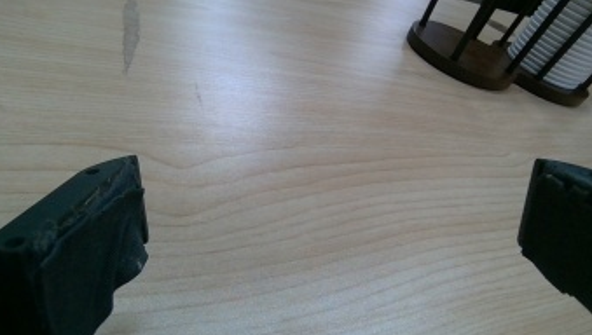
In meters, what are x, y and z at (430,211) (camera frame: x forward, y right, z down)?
(0.189, 0.067, 0.022)

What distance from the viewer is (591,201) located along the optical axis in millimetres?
70

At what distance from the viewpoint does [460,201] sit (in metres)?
0.20

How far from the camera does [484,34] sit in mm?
470

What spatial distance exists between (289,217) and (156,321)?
0.07 meters

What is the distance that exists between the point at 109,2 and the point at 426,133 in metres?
0.22

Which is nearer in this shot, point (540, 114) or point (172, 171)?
point (172, 171)

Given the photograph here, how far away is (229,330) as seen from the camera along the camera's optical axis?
118 millimetres

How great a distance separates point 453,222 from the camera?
0.19 meters

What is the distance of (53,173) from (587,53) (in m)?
0.42

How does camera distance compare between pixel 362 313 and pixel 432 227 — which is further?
pixel 432 227

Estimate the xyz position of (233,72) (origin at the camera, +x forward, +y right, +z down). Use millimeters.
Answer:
(225, -37, -57)

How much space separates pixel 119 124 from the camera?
165 millimetres

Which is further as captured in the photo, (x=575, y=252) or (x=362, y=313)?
(x=362, y=313)

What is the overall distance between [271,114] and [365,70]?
0.11 metres

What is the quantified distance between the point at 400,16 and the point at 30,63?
0.36 metres

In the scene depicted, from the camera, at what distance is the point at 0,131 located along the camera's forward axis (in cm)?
14.4

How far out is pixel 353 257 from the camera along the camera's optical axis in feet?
0.50

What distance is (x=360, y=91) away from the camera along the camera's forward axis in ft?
0.84

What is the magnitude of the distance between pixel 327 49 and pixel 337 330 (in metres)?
0.22

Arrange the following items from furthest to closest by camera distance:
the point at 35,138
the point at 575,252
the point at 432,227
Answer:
1. the point at 432,227
2. the point at 35,138
3. the point at 575,252

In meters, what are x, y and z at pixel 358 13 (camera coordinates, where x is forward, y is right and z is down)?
(0.376, 0.063, -0.154)

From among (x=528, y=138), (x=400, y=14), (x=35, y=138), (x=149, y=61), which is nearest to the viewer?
(x=35, y=138)
